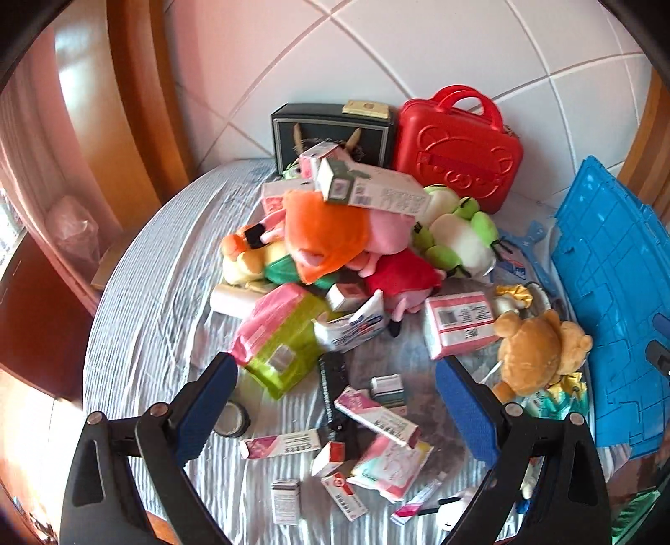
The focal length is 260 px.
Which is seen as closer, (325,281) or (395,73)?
(325,281)

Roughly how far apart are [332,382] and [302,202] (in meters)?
0.232

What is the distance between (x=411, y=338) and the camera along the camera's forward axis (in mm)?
390

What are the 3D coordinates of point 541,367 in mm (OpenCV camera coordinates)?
(296, 118, 267)

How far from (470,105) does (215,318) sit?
78.0cm

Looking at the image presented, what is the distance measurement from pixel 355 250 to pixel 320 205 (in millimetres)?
71

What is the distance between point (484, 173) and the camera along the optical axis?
1.544 feet

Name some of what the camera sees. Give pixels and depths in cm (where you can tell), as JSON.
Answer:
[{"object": "pink-and-green pack", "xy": [284, 336], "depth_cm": 33.3}, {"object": "dark box", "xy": [331, 133], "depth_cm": 51.0}, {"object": "blue plastic crate", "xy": [611, 302]}, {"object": "red bear-embossed case", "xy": [456, 155], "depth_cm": 46.0}, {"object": "tape roll", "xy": [232, 419], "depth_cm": 29.6}]

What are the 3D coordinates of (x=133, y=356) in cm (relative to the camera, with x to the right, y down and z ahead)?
(-35.9, 12.9, 34.3)

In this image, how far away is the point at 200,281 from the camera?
439 mm

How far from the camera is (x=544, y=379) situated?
27.0 cm

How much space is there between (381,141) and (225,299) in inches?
17.98

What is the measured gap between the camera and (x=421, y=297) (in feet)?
1.214

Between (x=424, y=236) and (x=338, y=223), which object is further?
(x=424, y=236)

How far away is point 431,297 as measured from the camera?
379 millimetres

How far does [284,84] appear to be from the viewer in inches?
20.22

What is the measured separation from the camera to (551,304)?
1.364 ft

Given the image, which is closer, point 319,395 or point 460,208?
point 319,395
